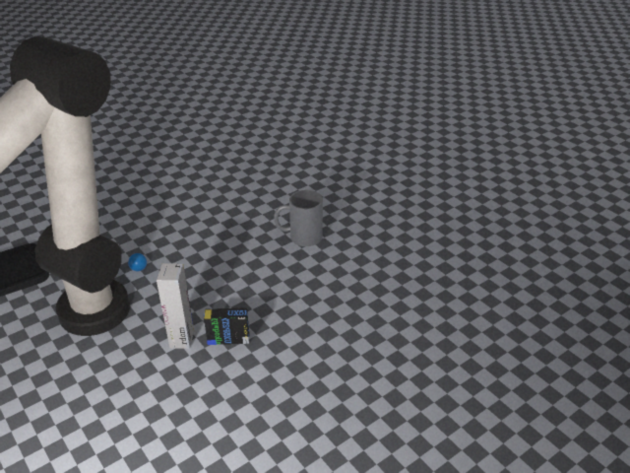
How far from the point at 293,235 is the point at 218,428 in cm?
52.2

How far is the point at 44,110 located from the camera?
43.40 inches

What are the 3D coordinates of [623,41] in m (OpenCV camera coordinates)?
(1.127, -0.710, 2.476)

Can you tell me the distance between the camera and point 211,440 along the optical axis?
45.31 inches

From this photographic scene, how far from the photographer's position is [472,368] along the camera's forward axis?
4.181 ft

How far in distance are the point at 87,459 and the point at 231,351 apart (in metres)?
0.322

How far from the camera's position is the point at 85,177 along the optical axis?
1190 millimetres

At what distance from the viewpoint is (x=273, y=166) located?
5.990 ft

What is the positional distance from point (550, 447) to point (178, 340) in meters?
0.694

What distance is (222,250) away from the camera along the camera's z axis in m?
1.547

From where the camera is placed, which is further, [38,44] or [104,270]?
[104,270]

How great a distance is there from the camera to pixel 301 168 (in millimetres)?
1818

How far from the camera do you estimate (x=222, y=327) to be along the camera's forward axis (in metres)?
1.293

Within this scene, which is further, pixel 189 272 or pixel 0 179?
pixel 0 179

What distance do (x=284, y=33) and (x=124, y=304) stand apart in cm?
151.5

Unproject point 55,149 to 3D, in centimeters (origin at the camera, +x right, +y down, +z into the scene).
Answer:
(-43.8, -14.7, 114.5)
